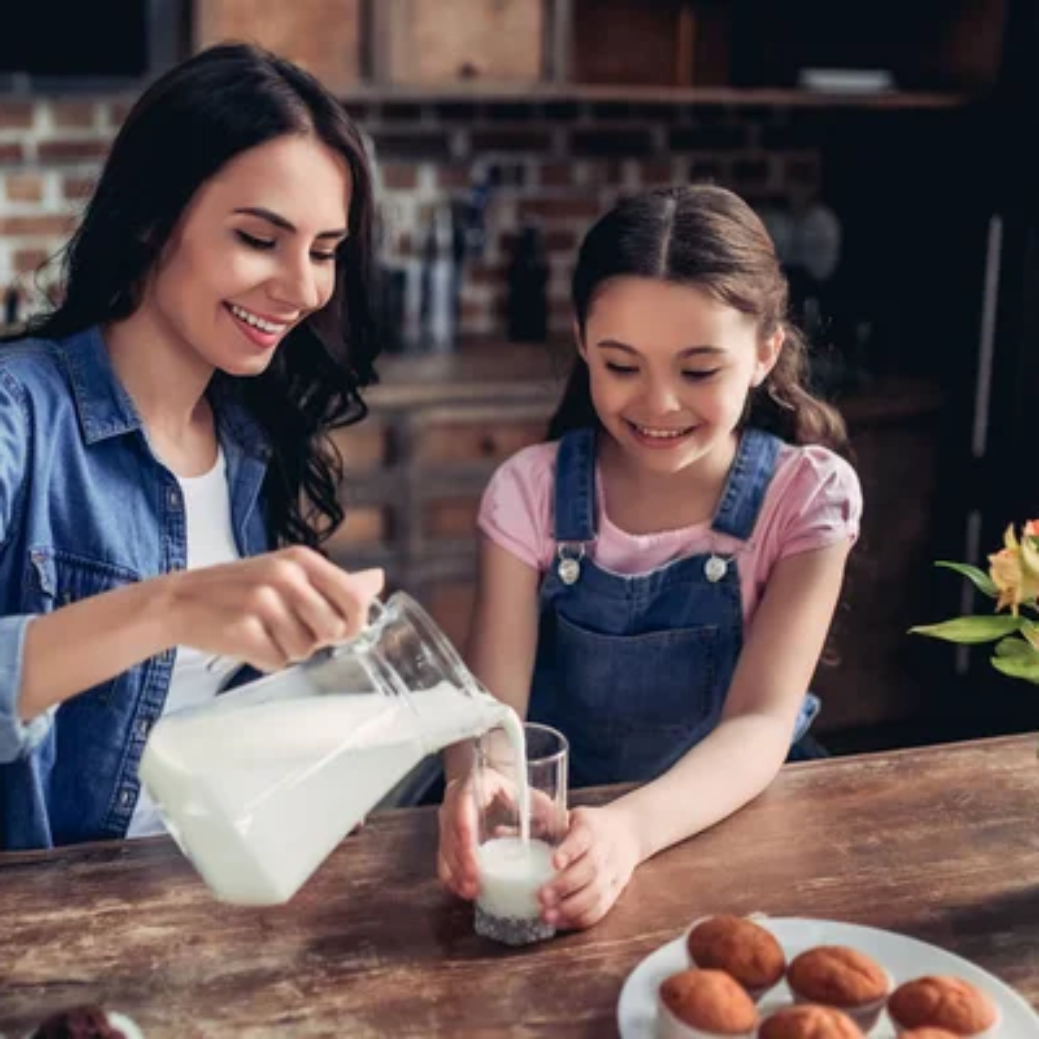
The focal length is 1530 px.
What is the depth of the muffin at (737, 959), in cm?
97.6
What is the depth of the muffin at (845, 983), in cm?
95.0
